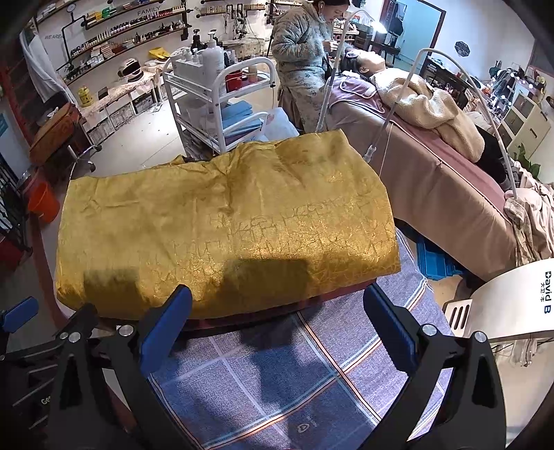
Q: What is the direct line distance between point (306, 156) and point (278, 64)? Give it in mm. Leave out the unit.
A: 1171
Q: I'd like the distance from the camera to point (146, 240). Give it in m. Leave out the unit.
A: 0.234
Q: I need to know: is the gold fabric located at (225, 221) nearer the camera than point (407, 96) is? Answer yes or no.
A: yes
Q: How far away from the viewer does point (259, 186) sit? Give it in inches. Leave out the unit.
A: 10.6
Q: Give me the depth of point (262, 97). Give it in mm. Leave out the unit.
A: 1893
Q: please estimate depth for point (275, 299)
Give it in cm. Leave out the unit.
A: 23.6
